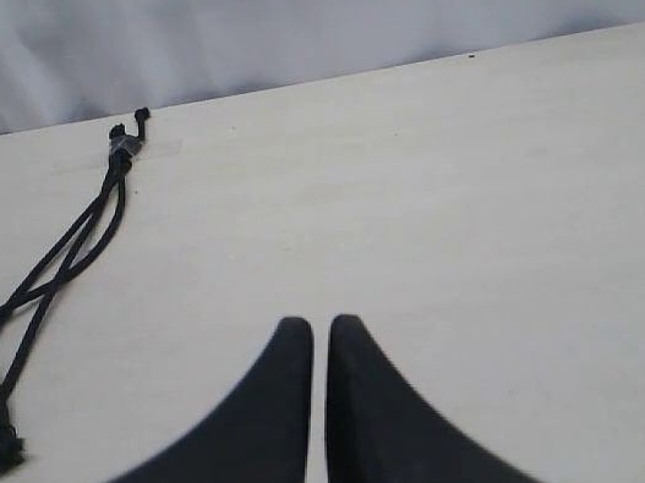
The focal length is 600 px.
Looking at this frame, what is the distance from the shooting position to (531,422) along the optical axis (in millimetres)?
308

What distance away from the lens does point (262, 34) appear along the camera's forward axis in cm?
66.4

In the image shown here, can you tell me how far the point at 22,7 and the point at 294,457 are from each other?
2.336ft

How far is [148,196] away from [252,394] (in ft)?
1.624

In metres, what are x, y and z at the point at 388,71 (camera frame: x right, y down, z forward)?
(0.075, -0.193, 0.682)

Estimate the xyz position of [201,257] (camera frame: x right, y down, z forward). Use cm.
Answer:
(-9.4, 1.2, 46.4)

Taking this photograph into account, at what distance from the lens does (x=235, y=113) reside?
66.6 cm

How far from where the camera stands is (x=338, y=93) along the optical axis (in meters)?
0.658

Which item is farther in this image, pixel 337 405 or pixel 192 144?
pixel 192 144

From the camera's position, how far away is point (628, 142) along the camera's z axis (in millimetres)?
486

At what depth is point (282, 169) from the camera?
550mm

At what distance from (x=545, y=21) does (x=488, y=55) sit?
67 millimetres

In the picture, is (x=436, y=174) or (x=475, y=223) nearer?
(x=475, y=223)

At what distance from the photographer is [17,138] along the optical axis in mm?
716

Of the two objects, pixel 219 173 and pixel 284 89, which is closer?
pixel 219 173

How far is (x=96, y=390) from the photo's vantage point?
0.375 metres

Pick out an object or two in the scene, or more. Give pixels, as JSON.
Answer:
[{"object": "cord", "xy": [60, 261]}]

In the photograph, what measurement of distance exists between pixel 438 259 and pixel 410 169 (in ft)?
0.400
